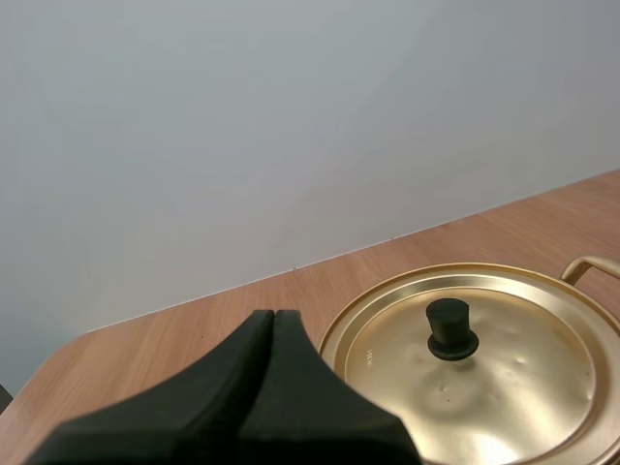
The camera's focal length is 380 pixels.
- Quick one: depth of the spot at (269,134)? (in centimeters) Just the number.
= 43.6
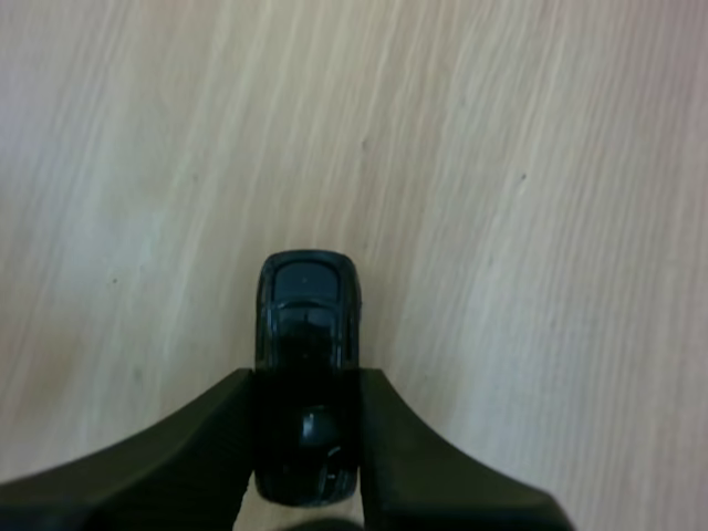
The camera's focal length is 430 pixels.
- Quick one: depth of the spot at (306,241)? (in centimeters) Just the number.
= 13.4
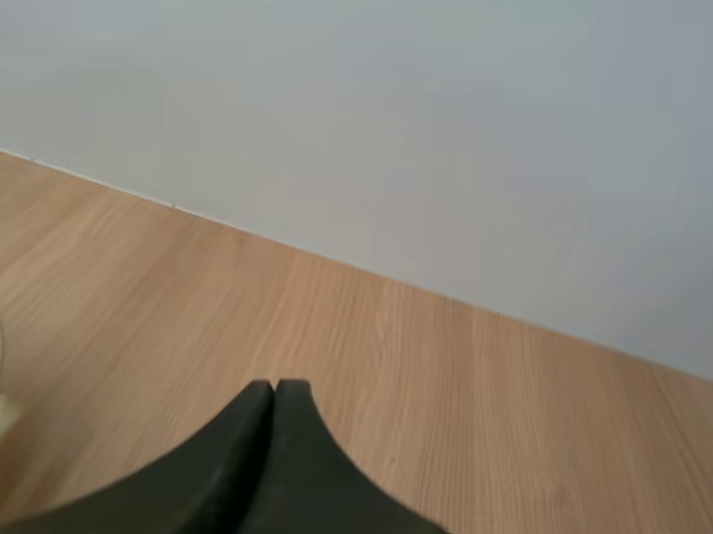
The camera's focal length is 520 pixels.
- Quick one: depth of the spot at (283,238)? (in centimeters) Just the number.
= 46.5
